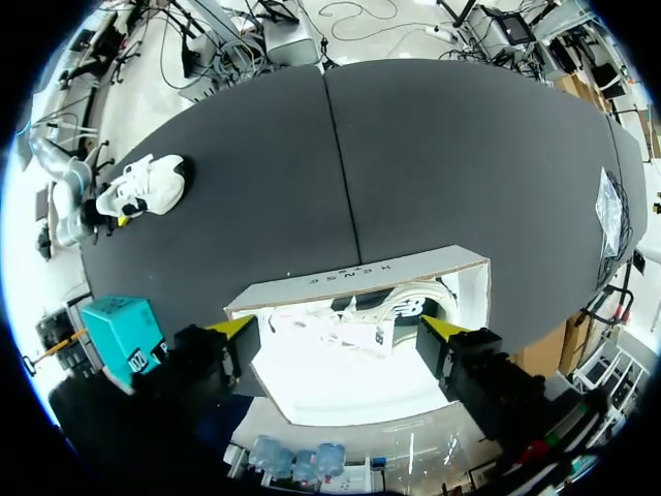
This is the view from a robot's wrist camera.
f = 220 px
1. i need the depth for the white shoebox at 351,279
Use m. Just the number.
0.300
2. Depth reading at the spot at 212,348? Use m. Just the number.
0.065
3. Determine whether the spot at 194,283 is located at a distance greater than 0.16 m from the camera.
Yes
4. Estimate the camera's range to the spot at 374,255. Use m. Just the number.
0.351
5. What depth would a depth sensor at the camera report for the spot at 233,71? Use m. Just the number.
0.834
